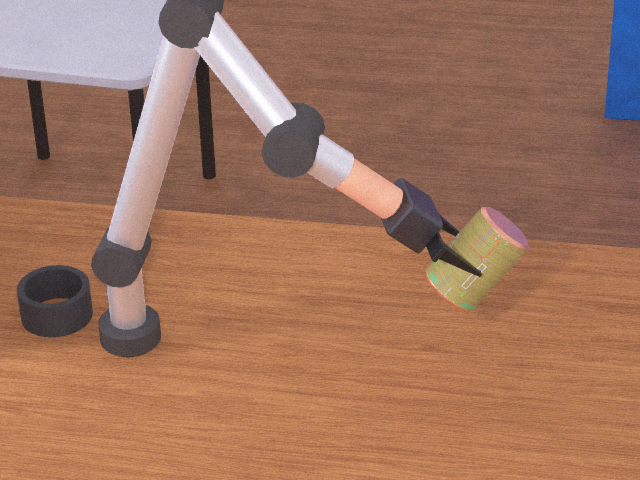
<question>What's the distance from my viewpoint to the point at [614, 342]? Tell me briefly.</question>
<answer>I'd say 2.21 meters.</answer>
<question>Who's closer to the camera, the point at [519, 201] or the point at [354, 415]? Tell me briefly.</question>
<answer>The point at [354, 415] is nearer.</answer>
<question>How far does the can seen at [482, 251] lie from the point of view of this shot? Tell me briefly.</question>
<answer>That's 2.02 meters.</answer>
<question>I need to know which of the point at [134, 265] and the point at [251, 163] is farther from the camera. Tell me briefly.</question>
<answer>Probably the point at [251, 163].</answer>
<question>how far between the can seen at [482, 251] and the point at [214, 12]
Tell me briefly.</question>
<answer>They're about 0.42 meters apart.</answer>
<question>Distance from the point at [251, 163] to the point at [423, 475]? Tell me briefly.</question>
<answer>Just about 1.81 meters.</answer>
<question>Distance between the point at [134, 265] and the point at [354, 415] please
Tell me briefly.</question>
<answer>0.33 meters or so.</answer>
